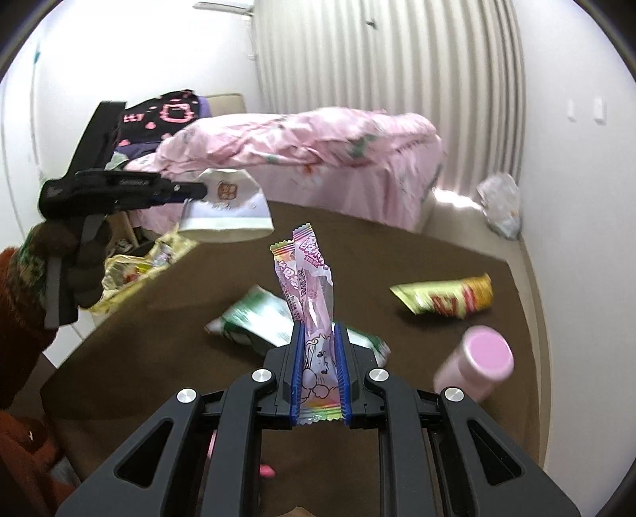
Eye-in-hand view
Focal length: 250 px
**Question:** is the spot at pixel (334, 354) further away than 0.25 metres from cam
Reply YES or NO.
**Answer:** NO.

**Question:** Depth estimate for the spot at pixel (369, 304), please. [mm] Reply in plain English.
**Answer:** The spot at pixel (369, 304) sits 291 millimetres from the camera.

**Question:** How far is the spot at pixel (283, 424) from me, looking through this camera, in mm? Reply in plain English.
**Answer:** The spot at pixel (283, 424) lies at roughly 63 millimetres from the camera.

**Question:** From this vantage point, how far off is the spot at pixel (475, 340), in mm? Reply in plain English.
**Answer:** The spot at pixel (475, 340) sits 166 millimetres from the camera.

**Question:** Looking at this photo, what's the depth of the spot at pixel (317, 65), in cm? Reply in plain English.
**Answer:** From the lens, the spot at pixel (317, 65) is about 186.3 centimetres away.

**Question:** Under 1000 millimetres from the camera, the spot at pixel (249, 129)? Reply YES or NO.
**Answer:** YES.

